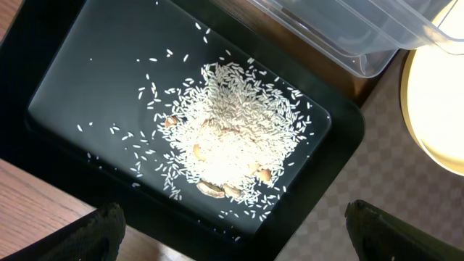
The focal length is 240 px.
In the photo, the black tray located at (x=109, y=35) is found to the left of the gripper.
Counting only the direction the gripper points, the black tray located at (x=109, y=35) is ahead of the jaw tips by 5.8 inches.
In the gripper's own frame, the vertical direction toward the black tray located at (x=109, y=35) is up.
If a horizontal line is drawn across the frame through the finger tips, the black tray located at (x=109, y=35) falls above it.
